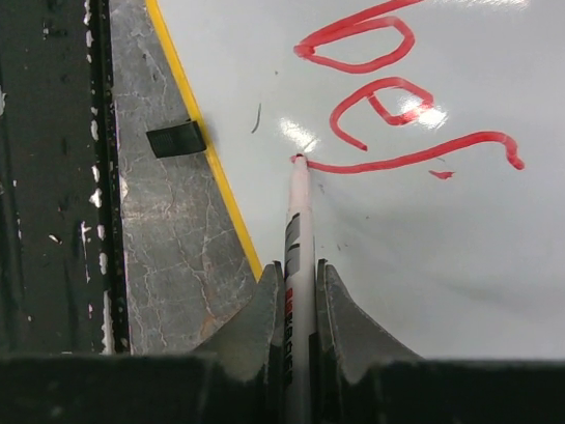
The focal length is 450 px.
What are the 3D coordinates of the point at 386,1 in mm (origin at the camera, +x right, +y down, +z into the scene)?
(33, -67, 141)

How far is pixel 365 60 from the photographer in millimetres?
152

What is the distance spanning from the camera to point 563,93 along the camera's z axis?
140 mm

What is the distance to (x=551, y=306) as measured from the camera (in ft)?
0.56

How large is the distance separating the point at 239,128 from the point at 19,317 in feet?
0.50

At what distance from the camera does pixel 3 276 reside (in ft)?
0.75

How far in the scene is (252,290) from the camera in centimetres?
24.5

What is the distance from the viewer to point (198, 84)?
0.19m

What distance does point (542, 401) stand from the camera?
0.03 metres

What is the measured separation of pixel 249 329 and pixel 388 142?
0.10 metres

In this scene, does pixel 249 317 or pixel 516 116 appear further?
pixel 516 116

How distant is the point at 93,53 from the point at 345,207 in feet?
0.45

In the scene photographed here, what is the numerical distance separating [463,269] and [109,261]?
0.566 ft

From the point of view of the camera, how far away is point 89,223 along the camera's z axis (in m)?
0.23

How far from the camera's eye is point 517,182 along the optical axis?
0.510 feet

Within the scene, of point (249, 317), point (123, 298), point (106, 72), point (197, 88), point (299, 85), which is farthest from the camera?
point (123, 298)

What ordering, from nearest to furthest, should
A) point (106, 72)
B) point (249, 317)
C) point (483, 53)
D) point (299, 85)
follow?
point (249, 317) → point (483, 53) → point (299, 85) → point (106, 72)

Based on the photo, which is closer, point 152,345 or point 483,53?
point 483,53

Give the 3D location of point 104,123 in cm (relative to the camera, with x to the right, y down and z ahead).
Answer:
(-8.5, -4.2, 22.2)

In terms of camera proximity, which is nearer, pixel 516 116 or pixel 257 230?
pixel 516 116

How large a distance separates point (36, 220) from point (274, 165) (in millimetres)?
125

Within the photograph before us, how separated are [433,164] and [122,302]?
173mm

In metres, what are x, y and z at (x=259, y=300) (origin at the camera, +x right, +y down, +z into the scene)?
(-0.005, 0.021, 0.105)
